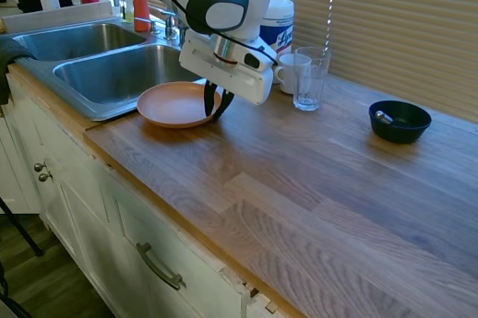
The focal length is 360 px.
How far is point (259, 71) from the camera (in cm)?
66.6
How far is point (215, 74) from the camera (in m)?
0.728
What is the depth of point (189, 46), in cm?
72.4
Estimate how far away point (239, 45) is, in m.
0.652
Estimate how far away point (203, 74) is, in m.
0.742
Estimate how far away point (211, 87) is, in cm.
75.7
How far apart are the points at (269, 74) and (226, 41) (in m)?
0.102
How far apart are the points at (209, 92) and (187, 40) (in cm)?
11.6
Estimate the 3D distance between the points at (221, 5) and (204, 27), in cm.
4.2
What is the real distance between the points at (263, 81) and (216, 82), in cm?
10.9
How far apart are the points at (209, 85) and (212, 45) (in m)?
0.101
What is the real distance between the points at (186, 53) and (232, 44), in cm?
12.5
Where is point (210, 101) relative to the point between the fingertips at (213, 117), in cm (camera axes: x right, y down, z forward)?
-0.3, -3.2, -3.3
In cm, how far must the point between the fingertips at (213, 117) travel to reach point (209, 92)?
6.7
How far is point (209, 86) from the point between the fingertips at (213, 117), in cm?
8.1
